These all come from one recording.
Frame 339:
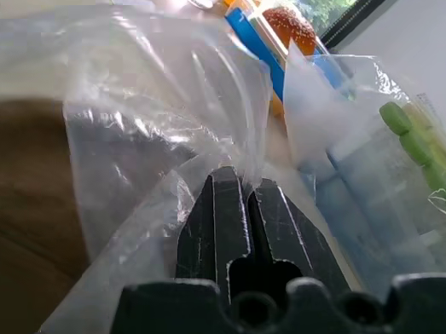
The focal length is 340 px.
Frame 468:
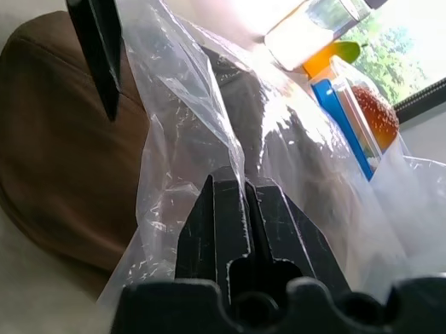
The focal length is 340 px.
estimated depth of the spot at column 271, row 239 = 6.8 centimetres.
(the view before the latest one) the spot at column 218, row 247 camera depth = 6.5 centimetres.
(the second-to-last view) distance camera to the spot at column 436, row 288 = 5.5 centimetres.
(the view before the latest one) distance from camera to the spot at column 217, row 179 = 8.7 centimetres.
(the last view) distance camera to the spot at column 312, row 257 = 6.6 centimetres.
